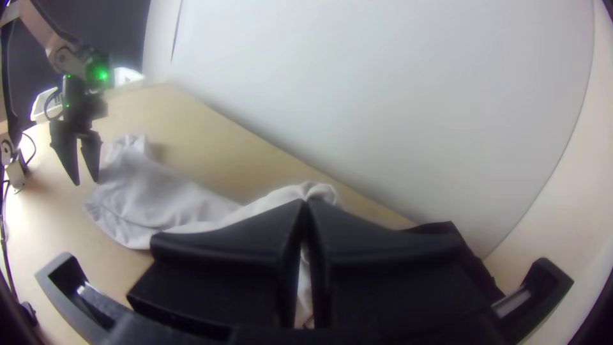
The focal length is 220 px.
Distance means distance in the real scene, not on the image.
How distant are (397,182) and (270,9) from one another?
29.25 inches

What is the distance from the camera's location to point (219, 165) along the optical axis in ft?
1.534

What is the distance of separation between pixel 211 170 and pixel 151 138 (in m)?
0.197

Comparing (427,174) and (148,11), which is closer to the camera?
(427,174)

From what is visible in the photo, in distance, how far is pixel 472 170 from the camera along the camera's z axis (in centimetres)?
53.5

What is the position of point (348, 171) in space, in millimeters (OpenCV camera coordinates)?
(143, 86, 739)

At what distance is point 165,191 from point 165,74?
1.182 m

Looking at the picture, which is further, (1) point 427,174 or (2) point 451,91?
(1) point 427,174

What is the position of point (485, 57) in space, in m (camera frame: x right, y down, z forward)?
(0.494, -0.245, 0.417)

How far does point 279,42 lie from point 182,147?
47.8 centimetres

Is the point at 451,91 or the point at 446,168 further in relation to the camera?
the point at 446,168

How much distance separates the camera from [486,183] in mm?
521

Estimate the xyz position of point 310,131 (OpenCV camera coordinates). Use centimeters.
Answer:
(1.3, -5.2, 76.0)

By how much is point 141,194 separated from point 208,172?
6.24 inches

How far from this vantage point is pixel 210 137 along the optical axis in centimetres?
54.6

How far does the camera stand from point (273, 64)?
74.0cm

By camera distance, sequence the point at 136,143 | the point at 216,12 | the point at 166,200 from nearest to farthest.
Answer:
1. the point at 166,200
2. the point at 136,143
3. the point at 216,12

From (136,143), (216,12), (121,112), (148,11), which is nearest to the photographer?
(136,143)

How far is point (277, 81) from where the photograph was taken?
75.6cm

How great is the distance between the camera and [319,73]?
67.4 centimetres

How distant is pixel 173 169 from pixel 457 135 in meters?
0.737

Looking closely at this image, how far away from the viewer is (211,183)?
41.1cm

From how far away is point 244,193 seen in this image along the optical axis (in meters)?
0.422
